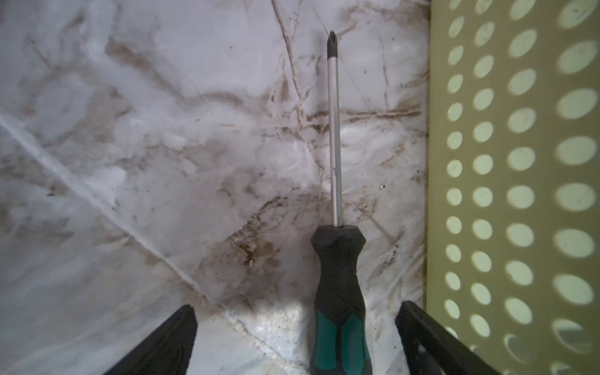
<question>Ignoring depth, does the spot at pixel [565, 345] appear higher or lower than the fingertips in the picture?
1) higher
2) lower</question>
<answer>2) lower</answer>
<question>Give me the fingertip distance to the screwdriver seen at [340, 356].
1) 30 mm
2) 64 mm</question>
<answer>1) 30 mm</answer>
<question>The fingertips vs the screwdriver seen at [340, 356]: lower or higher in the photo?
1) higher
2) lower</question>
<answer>1) higher</answer>
